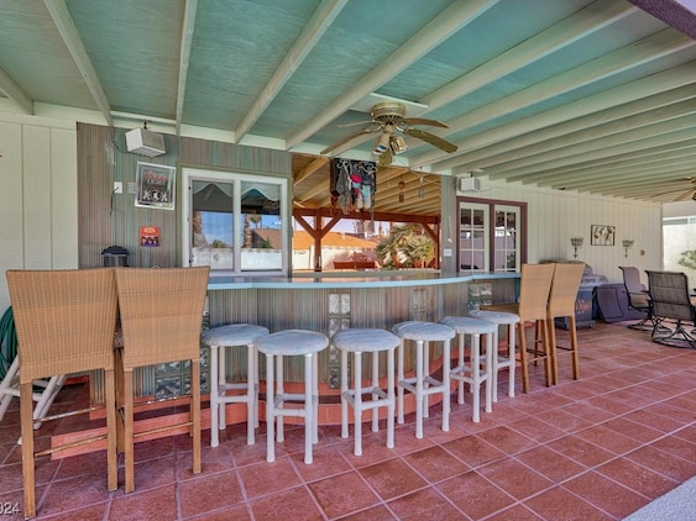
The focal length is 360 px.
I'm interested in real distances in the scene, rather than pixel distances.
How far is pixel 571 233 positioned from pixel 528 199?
55.2 inches

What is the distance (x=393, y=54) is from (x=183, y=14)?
51.5 inches

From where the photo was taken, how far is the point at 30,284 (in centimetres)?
164

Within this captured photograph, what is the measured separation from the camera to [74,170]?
3.38 m

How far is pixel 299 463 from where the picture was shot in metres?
2.18

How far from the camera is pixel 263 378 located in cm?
290

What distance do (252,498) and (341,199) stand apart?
3684 millimetres

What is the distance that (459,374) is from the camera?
306 centimetres

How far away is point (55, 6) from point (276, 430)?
9.20 feet

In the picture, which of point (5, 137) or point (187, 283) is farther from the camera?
point (5, 137)

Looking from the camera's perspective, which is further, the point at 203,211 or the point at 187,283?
the point at 203,211

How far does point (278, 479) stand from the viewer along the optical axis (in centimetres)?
201

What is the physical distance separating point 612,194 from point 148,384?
357 inches

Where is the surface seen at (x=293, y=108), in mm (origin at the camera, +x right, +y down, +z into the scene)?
(-516, -1445, 3366)

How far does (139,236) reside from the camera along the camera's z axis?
11.8ft

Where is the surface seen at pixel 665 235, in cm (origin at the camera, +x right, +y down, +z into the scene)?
(1007, -80, 1135)

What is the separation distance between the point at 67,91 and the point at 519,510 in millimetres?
4375

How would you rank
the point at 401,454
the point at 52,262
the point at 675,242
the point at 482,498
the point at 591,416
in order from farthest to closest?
the point at 675,242 > the point at 52,262 > the point at 591,416 > the point at 401,454 > the point at 482,498

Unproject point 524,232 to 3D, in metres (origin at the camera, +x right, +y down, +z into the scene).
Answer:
(3.27, -0.52, 6.62)

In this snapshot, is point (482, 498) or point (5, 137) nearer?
point (482, 498)

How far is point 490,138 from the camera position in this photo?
4.01 meters

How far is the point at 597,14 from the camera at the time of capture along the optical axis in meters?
1.97

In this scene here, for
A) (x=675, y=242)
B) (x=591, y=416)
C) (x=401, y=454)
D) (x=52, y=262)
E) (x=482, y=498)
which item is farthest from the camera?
(x=675, y=242)
